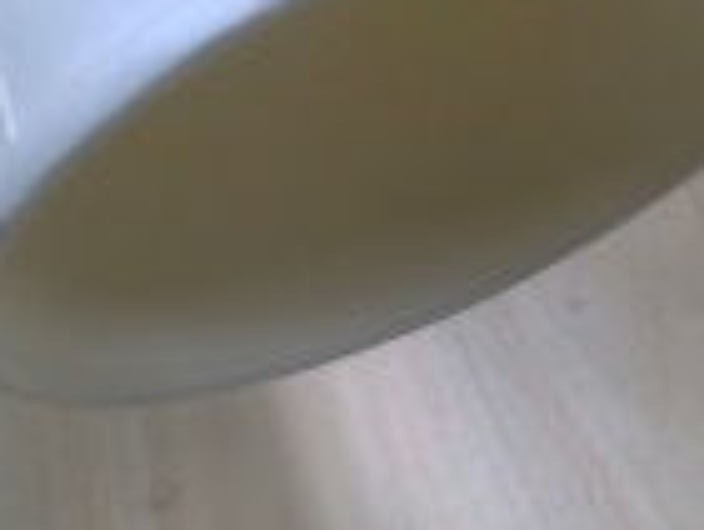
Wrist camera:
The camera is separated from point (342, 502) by 18.2cm.
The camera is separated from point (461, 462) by 18.7cm.
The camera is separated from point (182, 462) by 18.6cm.
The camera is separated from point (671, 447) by 18.9cm.
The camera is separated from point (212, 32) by 5.7cm.
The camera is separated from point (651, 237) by 22.0cm.
